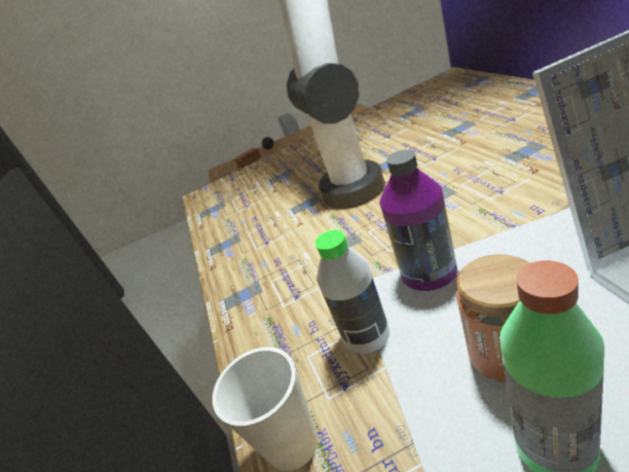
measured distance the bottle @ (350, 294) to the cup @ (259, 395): 129mm
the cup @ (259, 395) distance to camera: 406mm
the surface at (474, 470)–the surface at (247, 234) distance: 516mm
